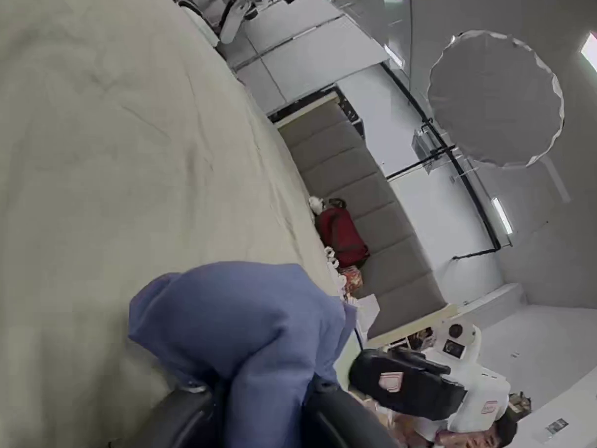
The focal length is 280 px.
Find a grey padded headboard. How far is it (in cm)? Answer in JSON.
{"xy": [335, 163], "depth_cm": 121.1}
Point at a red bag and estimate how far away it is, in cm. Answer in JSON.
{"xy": [338, 231], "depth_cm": 101.4}
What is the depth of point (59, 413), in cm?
7.0
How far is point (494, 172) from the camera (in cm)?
452.6
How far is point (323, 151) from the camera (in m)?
1.246
